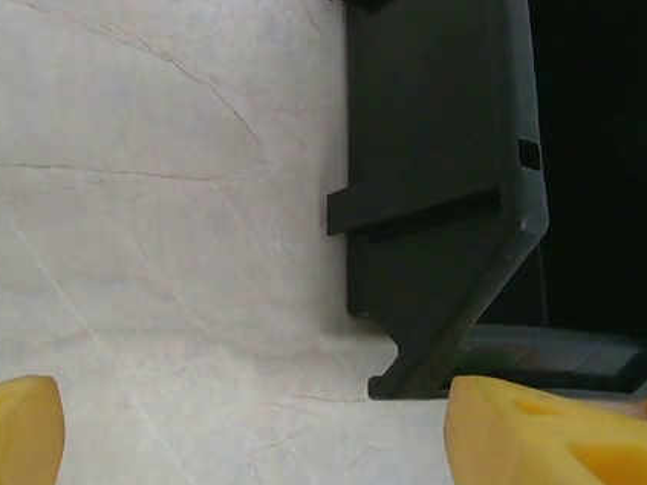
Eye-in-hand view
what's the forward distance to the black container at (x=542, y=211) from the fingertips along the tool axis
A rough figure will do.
The forward distance from the fingertips along the gripper's axis to the black container at (x=542, y=211) is 2 in.
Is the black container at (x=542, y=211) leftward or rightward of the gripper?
With respect to the fingers, the black container at (x=542, y=211) is located on the right.
